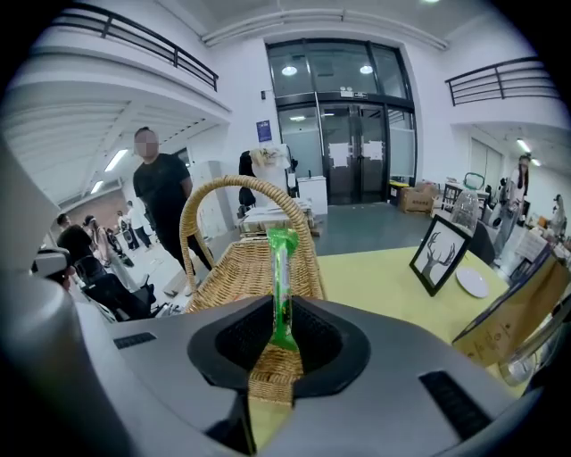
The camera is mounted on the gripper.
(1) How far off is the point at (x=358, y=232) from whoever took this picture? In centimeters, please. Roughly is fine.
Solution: Approx. 205 cm.
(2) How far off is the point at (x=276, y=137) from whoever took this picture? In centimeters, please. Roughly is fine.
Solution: Approx. 248 cm.
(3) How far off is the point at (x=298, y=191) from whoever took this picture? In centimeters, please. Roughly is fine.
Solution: Approx. 275 cm.
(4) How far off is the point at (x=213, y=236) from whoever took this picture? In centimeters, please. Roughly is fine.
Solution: Approx. 319 cm.
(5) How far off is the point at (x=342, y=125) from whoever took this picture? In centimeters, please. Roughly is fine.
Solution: Approx. 242 cm.
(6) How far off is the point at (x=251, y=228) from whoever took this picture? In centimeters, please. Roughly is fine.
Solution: Approx. 222 cm.
